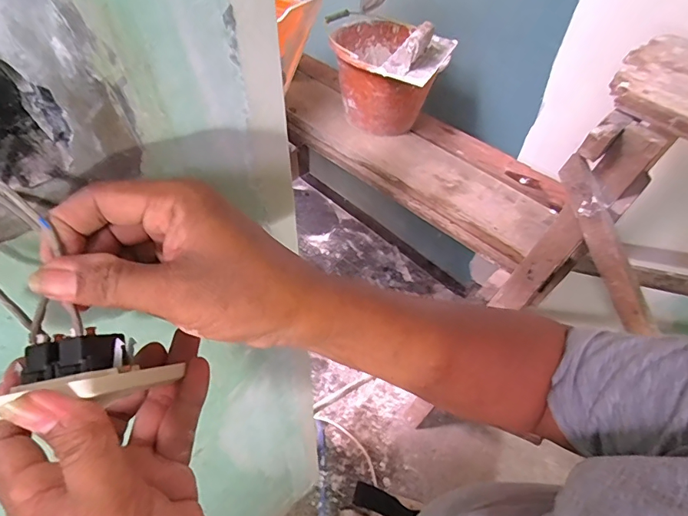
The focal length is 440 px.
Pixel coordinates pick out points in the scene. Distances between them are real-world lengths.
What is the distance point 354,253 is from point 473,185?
1.038 meters

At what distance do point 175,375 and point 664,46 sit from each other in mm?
892

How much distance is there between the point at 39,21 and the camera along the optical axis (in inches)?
7.54

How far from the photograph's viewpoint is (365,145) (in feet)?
3.712

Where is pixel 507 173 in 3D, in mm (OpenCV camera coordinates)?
(399, -207, 1081)

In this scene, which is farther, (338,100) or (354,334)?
(338,100)

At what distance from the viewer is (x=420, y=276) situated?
6.369 ft

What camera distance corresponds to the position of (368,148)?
3.647 ft

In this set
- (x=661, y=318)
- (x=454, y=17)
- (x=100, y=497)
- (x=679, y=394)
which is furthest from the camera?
(x=454, y=17)

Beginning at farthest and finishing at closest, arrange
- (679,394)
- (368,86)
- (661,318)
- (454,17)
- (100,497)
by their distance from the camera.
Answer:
(454,17) > (661,318) > (368,86) > (679,394) > (100,497)

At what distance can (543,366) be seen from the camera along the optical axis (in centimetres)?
33.0

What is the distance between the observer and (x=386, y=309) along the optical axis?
274mm

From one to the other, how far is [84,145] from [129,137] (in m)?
0.024

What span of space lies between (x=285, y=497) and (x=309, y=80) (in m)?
1.160

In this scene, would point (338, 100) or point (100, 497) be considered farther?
point (338, 100)

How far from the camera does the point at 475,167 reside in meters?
1.097

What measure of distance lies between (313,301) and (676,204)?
111.0 centimetres

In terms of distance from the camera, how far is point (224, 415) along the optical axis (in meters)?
0.550

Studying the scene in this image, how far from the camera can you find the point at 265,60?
0.285 m

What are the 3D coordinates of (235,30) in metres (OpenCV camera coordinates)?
(-0.063, -0.132, 0.256)

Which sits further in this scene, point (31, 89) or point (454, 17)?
point (454, 17)

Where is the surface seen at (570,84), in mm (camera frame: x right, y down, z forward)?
(570, -437, 1116)
